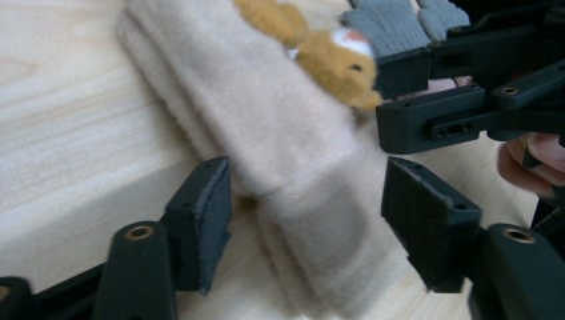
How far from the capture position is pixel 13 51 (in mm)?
107

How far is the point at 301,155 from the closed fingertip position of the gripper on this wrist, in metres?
0.010

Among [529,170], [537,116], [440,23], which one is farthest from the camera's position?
[440,23]

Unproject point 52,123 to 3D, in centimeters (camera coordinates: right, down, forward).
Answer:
(-8.3, -1.3, 10.4)

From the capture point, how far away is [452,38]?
0.166 meters

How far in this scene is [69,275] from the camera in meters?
0.090

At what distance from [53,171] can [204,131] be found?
0.174 ft

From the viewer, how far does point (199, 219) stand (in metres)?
0.066

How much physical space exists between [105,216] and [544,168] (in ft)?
0.717

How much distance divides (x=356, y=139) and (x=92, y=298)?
108mm

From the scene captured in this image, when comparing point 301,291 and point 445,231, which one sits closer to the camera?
point 445,231

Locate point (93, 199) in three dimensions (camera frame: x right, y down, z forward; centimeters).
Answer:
(-6.7, 1.4, 10.1)

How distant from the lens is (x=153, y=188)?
0.112m

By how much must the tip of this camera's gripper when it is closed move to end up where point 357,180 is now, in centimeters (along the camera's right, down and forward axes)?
(2.3, 0.1, 1.2)

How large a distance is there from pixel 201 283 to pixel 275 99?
0.075 m

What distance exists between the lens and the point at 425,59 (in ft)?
0.516

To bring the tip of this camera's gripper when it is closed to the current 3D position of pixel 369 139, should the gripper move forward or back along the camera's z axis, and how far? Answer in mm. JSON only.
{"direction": "forward", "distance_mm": 22}

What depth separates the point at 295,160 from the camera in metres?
0.115

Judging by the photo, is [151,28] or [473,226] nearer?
[473,226]

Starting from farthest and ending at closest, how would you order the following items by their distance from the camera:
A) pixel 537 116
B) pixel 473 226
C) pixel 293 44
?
1. pixel 293 44
2. pixel 537 116
3. pixel 473 226

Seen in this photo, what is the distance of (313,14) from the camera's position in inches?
8.32

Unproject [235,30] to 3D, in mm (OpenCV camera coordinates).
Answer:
(-20, -56, 123)

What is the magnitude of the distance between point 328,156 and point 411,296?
9.6 cm

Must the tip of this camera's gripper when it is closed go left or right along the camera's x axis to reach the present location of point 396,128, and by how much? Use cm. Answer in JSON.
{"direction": "right", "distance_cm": 3.8}

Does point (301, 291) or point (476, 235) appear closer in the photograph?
point (476, 235)

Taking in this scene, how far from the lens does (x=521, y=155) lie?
172 millimetres

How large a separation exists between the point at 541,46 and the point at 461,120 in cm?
7.6
